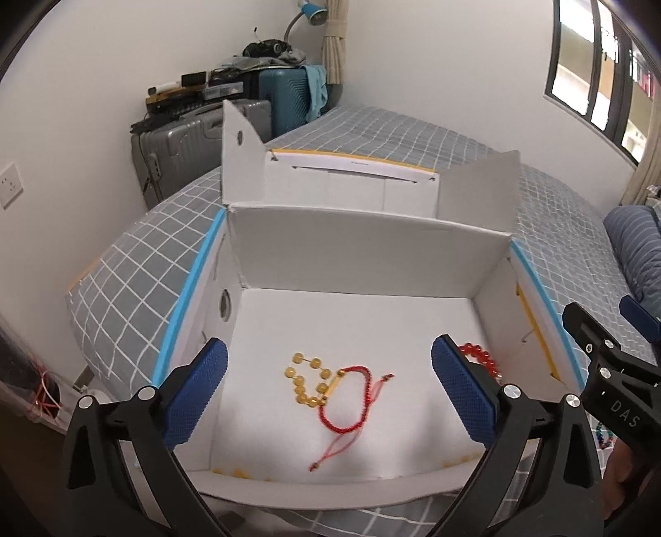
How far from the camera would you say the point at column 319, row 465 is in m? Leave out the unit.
0.178
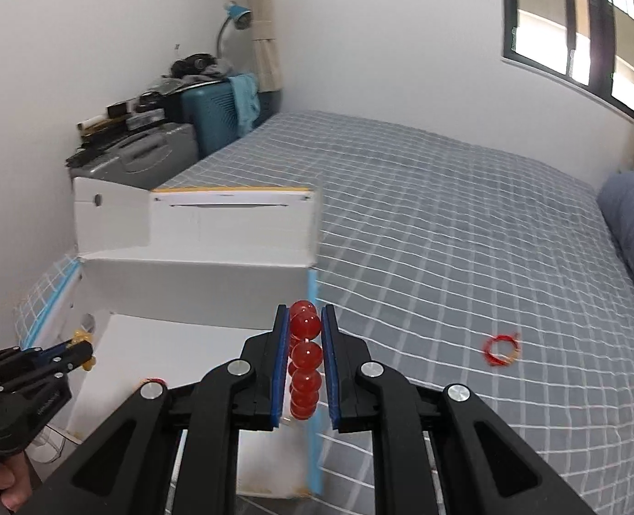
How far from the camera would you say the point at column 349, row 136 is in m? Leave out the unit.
0.983
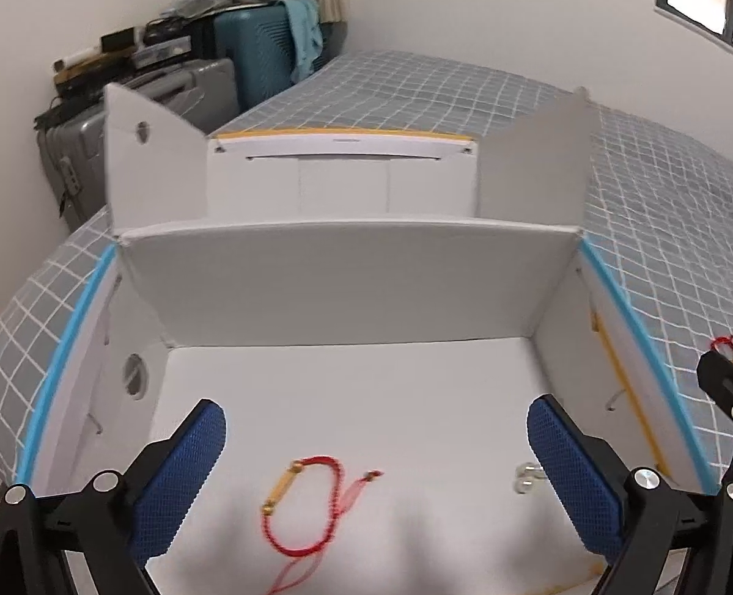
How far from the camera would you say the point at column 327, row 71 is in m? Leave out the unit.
0.943
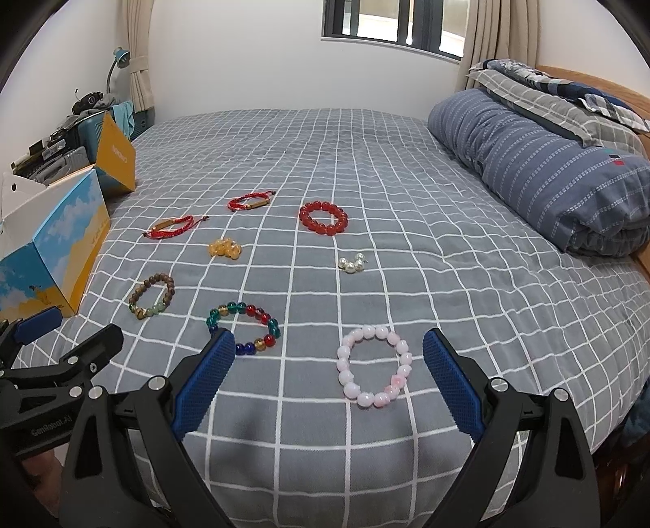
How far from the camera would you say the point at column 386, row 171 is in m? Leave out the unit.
0.572
